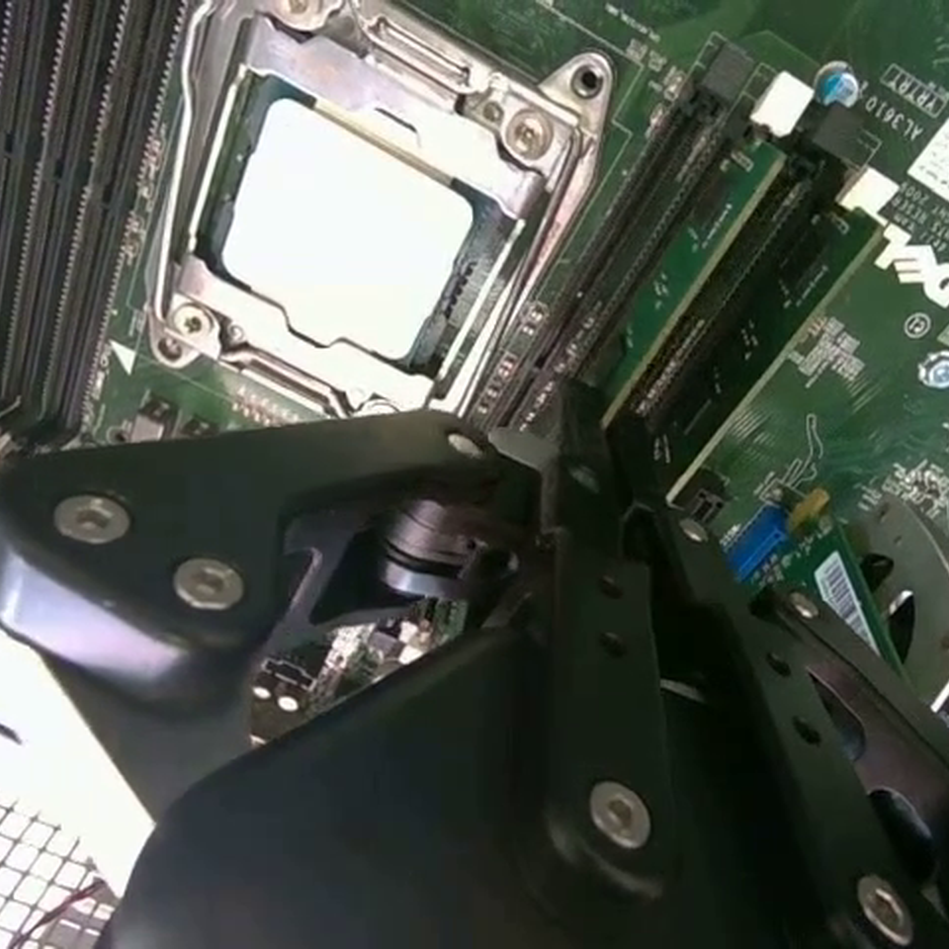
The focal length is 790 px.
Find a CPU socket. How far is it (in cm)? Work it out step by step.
Pixel: (388, 192)
Edges: (197, 170), (553, 254)
Size in the image = sqrt((553 - 197)^2 + (254 - 170)^2) = 366 px
Actual size: about 7.2 cm
Depth = focal length * actual size / size in the image = 790 * 7.2 / 366 = 15.5 cm
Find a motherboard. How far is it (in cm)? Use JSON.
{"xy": [845, 242], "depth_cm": 13.0}
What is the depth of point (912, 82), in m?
0.137
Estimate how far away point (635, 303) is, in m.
0.162
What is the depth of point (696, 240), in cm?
14.8
